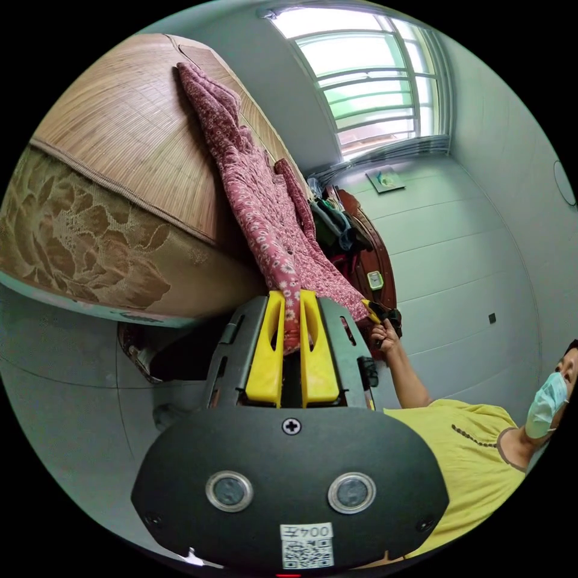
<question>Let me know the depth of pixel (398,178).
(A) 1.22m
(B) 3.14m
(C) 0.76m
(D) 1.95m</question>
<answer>(D)</answer>
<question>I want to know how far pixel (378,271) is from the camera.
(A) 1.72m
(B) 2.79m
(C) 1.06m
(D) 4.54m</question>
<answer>(A)</answer>
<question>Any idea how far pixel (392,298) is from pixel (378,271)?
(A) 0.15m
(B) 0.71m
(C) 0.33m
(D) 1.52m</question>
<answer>(C)</answer>
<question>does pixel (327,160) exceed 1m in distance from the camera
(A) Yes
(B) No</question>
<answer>(A)</answer>
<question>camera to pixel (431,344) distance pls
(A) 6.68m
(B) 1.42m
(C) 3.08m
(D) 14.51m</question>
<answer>(B)</answer>
